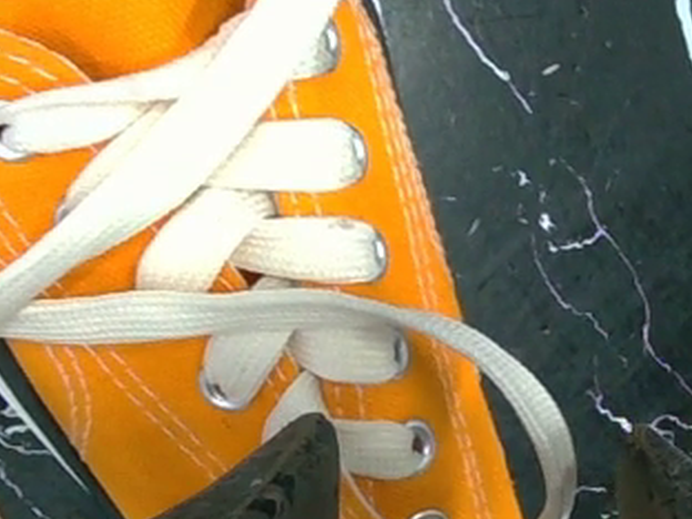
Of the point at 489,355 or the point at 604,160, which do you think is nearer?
the point at 489,355

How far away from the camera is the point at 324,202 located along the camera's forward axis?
152 millimetres

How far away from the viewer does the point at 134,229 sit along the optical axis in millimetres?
148

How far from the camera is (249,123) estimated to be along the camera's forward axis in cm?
14.6

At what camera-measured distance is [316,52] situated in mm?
148

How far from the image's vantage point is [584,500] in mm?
262

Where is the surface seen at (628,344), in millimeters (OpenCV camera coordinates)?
(77, 23, 252)

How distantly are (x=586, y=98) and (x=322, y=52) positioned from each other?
9.7cm

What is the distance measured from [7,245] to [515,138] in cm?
11.5

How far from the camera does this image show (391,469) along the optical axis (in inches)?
6.22

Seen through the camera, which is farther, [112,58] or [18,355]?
[18,355]

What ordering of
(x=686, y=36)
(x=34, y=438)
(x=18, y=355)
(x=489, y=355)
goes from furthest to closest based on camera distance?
(x=686, y=36) → (x=34, y=438) → (x=18, y=355) → (x=489, y=355)

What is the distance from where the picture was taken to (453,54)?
209mm

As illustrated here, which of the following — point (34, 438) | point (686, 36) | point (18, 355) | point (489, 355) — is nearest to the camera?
point (489, 355)

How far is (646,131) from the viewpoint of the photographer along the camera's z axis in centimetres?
23.4

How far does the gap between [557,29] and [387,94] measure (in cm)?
7.1

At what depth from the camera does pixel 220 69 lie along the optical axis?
143 millimetres

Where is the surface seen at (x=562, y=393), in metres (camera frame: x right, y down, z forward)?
(0.058, 0.036, 0.249)

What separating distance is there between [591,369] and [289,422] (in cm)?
12.2

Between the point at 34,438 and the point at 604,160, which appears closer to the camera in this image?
the point at 34,438

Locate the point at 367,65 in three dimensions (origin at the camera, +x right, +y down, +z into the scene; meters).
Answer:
(0.004, -0.031, 0.159)
